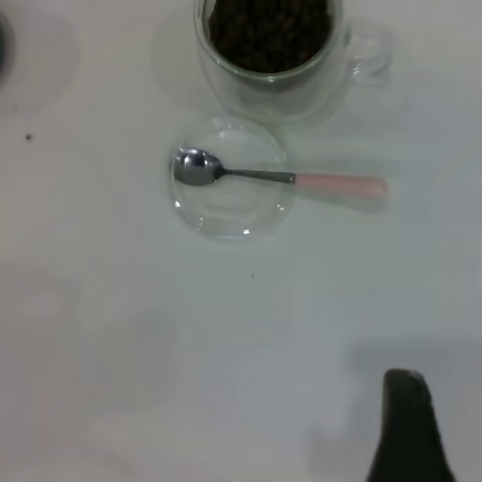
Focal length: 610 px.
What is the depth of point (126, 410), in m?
0.400
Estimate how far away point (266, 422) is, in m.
0.396
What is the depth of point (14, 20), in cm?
46.7
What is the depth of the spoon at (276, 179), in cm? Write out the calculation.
Physical span ≈ 14.6 cm
Edge pixels: (173, 163), (378, 196)
Apparent span = √((378 − 173)² + (196 − 163)²) = 208 px
Depth = focal length × physical span / apparent span = 610 × 14.6 / 208 = 42.8 cm
